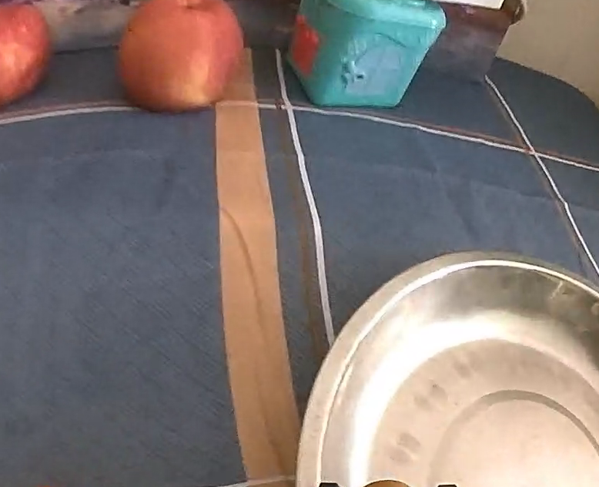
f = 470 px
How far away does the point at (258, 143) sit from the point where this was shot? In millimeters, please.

approx. 263 millimeters

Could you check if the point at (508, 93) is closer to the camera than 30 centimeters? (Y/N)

N

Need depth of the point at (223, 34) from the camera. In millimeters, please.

approx. 252 millimeters

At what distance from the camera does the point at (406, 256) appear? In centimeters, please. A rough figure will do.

approx. 23 centimeters

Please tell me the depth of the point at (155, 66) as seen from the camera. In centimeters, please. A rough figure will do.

approx. 24 centimeters

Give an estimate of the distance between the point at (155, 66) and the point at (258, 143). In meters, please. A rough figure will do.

approx. 0.08 meters

